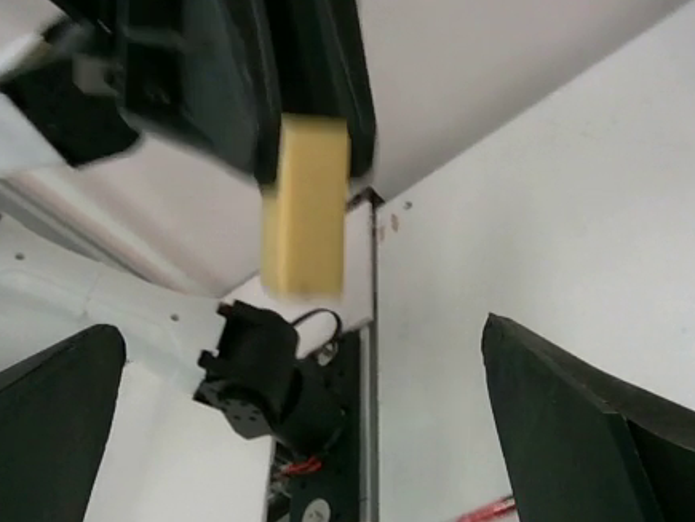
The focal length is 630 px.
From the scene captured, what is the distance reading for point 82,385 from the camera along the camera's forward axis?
12.3cm

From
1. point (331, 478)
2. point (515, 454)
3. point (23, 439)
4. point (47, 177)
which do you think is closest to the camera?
point (23, 439)

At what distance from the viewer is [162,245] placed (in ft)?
2.80

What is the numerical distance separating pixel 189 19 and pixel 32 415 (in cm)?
10.2

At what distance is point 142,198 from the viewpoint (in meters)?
0.80

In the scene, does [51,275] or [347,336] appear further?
[347,336]

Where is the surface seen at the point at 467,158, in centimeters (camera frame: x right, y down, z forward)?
(12.7, -10.9, 67.6)

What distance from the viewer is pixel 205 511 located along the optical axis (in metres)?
0.62

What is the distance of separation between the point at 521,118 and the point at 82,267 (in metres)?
0.45

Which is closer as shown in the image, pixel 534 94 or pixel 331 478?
pixel 331 478

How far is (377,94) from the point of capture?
689mm

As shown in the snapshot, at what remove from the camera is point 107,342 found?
0.14 meters

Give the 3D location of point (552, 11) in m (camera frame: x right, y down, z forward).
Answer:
(0.200, -0.244, 0.619)

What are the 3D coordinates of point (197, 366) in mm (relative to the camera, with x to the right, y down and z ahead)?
(-112, 78, 466)

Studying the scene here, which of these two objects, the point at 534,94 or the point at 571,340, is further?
the point at 534,94

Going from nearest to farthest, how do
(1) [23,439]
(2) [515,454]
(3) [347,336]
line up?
(1) [23,439] < (2) [515,454] < (3) [347,336]

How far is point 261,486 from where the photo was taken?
0.59m

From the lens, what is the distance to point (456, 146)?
726mm

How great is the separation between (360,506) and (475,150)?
0.38 meters

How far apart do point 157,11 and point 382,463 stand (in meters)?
0.41

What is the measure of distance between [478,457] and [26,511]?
0.38 meters

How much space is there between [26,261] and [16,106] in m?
0.18

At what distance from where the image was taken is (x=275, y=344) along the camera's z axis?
50.2 cm
